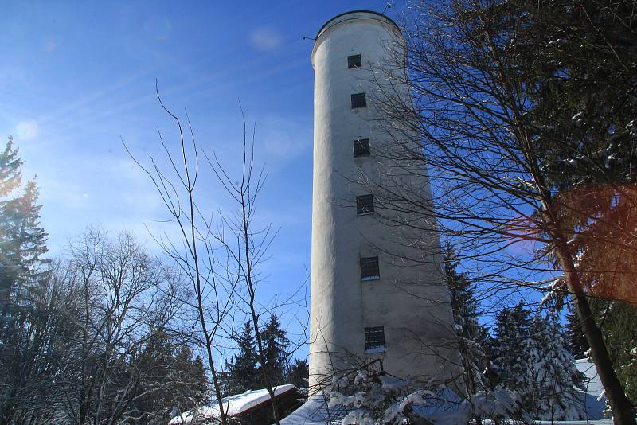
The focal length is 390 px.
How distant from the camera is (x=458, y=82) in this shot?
5.02m

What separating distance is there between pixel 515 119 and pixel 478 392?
3275 millimetres

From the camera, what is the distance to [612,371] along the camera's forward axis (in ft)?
14.3

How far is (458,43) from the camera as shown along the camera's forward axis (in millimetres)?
5293

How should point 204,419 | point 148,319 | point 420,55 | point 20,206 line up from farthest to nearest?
1. point 20,206
2. point 148,319
3. point 204,419
4. point 420,55

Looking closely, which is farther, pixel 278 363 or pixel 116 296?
pixel 116 296

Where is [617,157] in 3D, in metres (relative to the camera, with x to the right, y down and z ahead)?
(4.06, -0.75, 5.27)

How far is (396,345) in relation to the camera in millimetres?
11125

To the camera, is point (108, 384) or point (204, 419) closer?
point (204, 419)

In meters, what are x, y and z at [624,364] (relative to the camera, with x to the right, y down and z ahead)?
(5.47, 2.72, 6.94)

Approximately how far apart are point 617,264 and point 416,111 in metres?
3.08

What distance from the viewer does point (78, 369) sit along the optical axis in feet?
43.7

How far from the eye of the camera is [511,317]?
600 centimetres

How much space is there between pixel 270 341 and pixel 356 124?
10620 mm

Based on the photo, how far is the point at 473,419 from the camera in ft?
14.4

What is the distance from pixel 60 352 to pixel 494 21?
17.9m

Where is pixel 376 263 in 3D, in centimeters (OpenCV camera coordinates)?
(184, 164, 1241)

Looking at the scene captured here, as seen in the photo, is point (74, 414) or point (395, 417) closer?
point (395, 417)

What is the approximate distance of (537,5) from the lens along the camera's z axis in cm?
474

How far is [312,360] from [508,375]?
277 inches

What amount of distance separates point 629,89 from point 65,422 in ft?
57.7

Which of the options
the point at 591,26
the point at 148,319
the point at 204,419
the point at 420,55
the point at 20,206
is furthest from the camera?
the point at 20,206

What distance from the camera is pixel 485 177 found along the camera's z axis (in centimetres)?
485
